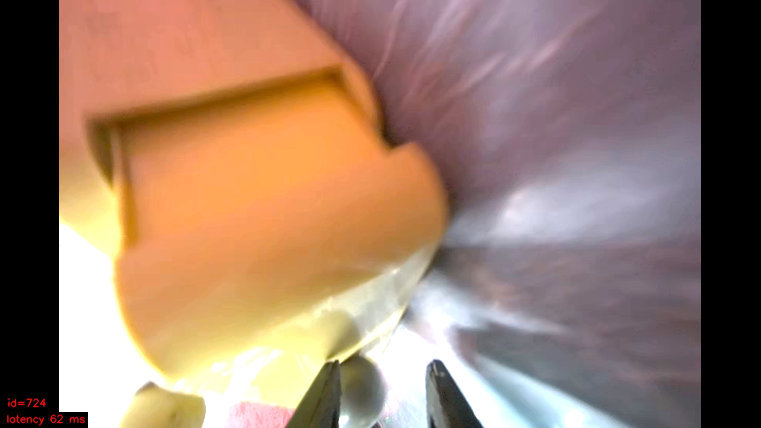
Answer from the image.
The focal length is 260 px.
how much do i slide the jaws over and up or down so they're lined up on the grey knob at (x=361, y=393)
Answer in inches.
left by 0.3 in, down by 0.2 in

